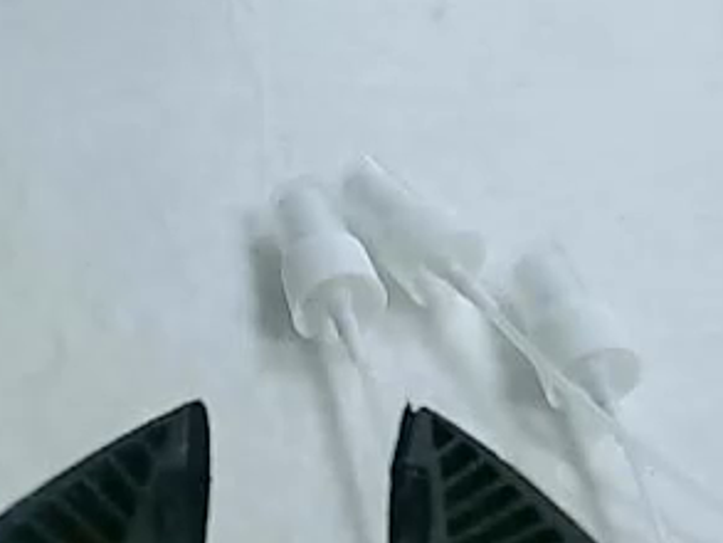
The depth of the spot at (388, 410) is 0.297 meters.
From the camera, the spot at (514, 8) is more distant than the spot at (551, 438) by 0.147 meters.
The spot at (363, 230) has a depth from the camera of 0.336 meters.
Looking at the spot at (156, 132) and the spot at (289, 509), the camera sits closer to the spot at (289, 509).
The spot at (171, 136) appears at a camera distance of 0.363 meters.
